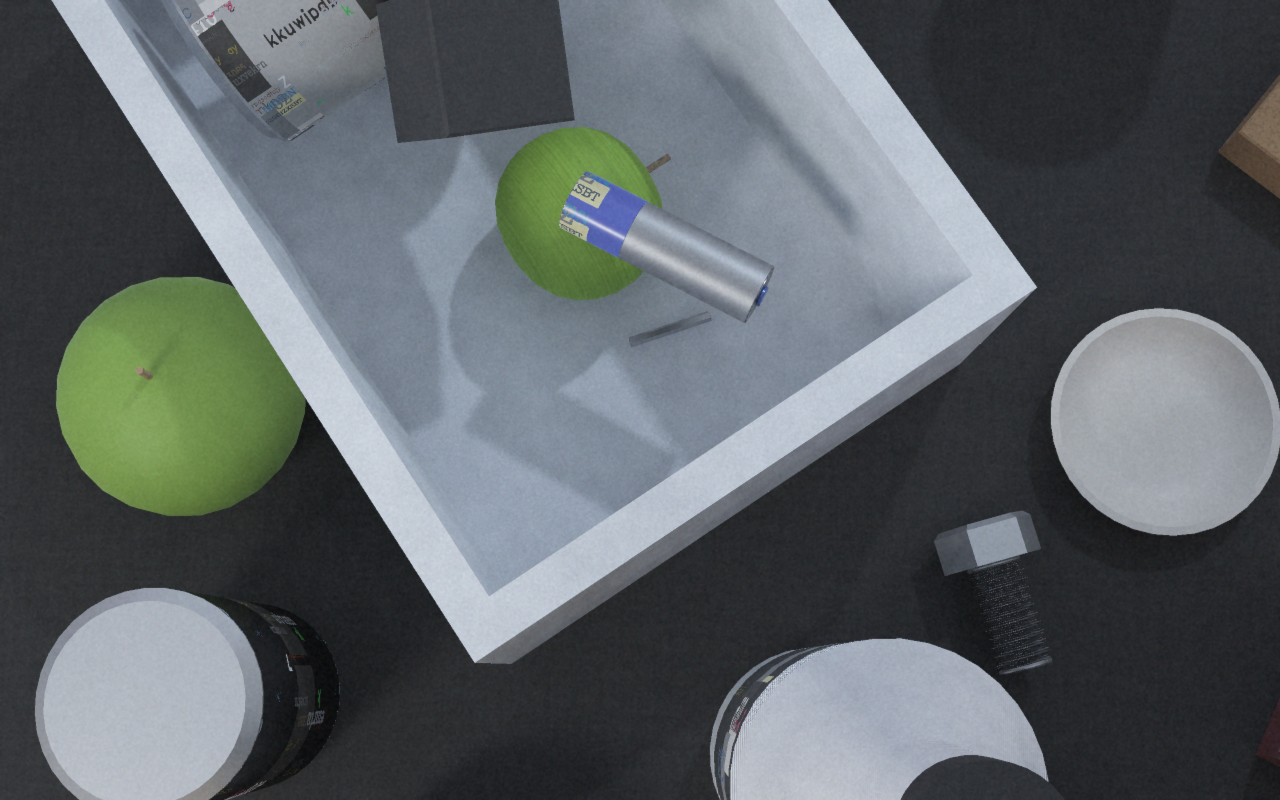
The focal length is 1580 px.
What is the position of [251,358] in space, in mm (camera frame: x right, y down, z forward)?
(-130, -14, 527)

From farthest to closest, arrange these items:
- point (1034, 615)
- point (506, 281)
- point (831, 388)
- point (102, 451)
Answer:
point (506, 281)
point (1034, 615)
point (102, 451)
point (831, 388)

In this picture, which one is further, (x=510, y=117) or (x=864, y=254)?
(x=864, y=254)

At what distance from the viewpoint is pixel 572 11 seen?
61.2 centimetres

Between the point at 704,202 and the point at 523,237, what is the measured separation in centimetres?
8.6

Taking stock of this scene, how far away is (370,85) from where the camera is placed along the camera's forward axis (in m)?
0.54

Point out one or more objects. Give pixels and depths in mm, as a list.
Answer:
- battery (666, 246): 511 mm
- bolt (999, 582): 555 mm

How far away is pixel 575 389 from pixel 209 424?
137 millimetres

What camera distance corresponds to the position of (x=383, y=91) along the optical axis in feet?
1.99

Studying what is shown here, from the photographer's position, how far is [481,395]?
587 mm

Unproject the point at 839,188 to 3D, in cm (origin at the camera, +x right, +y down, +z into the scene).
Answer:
(6.9, -7.3, 54.6)

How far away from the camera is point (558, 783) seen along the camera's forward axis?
1.858 feet

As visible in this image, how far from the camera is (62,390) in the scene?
0.53 meters

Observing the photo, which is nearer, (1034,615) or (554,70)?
(554,70)

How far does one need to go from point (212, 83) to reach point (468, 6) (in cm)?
17.5

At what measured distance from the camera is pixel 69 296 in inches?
23.54

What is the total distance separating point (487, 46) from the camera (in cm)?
47.9

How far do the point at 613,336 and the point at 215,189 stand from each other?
0.17 m
